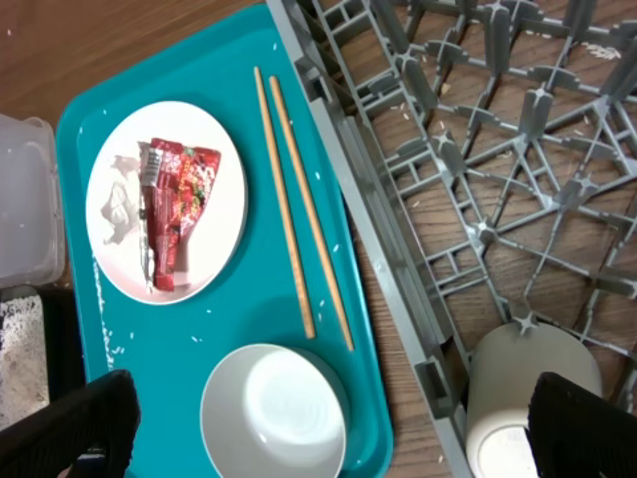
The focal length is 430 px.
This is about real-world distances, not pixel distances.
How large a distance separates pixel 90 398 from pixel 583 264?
0.293 m

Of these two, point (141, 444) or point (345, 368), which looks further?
point (141, 444)

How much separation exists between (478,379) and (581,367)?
52 mm

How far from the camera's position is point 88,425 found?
79 mm

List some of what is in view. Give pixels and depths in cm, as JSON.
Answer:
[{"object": "dish rack", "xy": [547, 173], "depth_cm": 27.8}]

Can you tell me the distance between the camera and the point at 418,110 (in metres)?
0.318

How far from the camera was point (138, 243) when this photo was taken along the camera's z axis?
42.8cm

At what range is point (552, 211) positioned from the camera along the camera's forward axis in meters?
0.281

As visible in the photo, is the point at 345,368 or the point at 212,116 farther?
the point at 212,116

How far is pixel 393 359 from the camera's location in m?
0.328

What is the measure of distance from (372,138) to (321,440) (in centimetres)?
24.0

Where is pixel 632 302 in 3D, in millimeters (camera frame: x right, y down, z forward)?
(199, 40, 265)

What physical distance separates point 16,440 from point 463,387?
0.242m

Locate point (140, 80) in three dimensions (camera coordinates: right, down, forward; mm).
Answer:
(-179, -159, 436)

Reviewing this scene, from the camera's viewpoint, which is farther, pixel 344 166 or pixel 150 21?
pixel 150 21

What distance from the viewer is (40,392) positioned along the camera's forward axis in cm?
47.6

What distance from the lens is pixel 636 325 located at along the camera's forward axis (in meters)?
0.264

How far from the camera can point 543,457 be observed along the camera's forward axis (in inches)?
3.45
